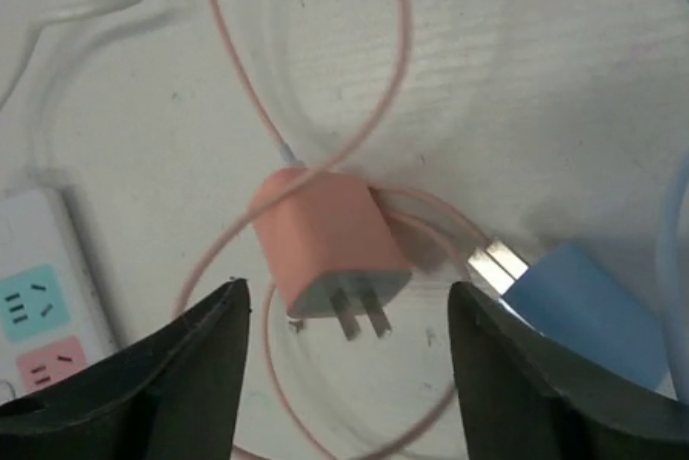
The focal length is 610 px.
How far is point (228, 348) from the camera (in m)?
0.127
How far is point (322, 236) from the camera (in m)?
0.184
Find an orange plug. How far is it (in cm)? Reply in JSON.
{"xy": [332, 253], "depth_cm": 18.1}
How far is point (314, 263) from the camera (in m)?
0.178
